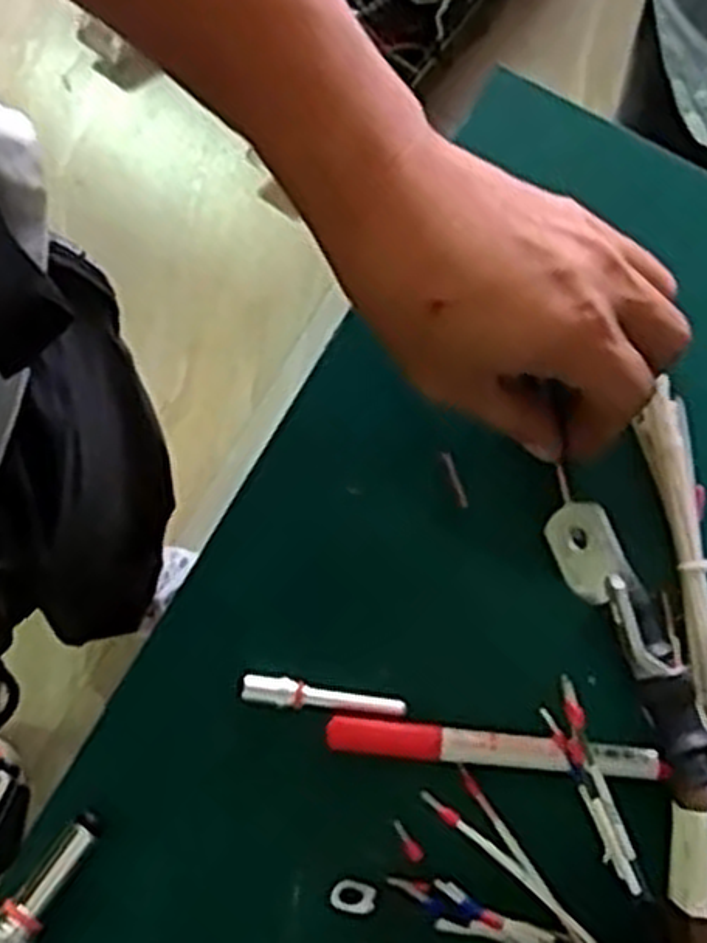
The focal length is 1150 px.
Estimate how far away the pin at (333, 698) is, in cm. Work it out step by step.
Edge pixels: (240, 687), (407, 707)
Physical span ≈ 5.9 cm
Span in the image = √((407 - 240)² + (707 - 687)²) = 168 px
Depth = focal length · physical span / span in the image = 1150 · 5.9 / 168 = 40.4 cm
